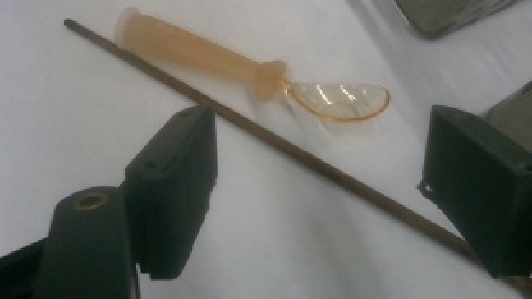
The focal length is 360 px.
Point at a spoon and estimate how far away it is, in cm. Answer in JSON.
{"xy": [343, 102], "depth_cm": 17.4}
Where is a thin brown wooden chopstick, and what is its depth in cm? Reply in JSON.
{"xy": [398, 212], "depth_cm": 15.5}
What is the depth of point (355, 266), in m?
0.147
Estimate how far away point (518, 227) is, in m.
0.068
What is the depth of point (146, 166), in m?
0.070
